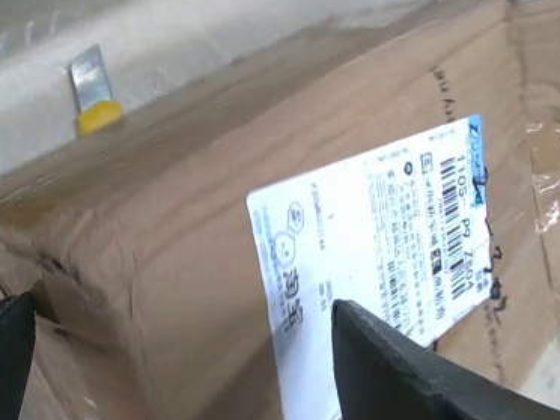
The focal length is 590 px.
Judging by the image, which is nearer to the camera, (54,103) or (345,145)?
(345,145)

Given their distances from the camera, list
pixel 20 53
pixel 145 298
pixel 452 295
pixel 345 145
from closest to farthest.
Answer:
1. pixel 145 298
2. pixel 345 145
3. pixel 452 295
4. pixel 20 53

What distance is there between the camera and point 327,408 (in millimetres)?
178

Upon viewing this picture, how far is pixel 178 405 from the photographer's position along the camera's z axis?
5.43 inches

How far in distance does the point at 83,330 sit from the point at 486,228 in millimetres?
177

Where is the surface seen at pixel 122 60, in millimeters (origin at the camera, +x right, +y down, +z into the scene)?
(-82, -78, 300)

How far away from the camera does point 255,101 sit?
0.581 ft

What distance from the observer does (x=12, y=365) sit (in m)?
0.123

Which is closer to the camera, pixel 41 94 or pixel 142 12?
pixel 41 94

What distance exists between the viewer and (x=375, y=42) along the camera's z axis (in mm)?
212

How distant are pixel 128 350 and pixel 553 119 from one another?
22.9 centimetres

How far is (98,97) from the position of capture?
29.0cm

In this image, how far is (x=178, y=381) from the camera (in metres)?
0.138

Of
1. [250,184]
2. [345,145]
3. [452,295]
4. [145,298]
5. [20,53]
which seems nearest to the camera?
[145,298]

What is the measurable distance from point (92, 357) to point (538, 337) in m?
0.228

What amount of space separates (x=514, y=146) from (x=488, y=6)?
6.1 cm

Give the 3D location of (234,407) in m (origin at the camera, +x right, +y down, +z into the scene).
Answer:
(-0.012, 0.051, 0.151)

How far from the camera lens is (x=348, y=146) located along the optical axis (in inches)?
7.26

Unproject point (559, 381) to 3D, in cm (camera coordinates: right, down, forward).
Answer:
(20.1, 12.5, 44.6)

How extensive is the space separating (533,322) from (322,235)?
15.9 cm

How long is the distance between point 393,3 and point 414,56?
0.711ft

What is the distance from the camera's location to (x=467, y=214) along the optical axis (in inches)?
9.40

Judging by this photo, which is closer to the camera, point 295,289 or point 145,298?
point 145,298
